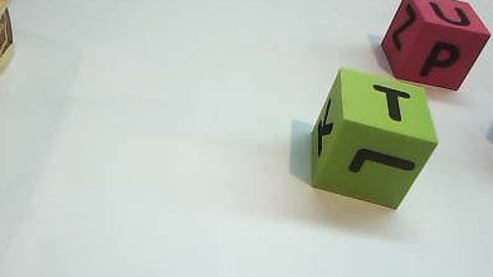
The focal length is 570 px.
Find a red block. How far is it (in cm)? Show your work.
Pixel: (437, 37)
Edge pixels: (393, 21), (475, 60)
Size in the image = √((475 - 393)² + (60 - 21)²) = 91 px
Physical size ≈ 6.6 cm
Distance = focal length · physical size / size in the image = 570 · 6.6 / 91 = 41.3 cm
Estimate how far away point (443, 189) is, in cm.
34.2
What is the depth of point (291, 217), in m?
0.297
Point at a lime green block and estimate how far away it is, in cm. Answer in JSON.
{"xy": [375, 139], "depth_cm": 29.2}
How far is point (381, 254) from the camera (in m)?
0.290
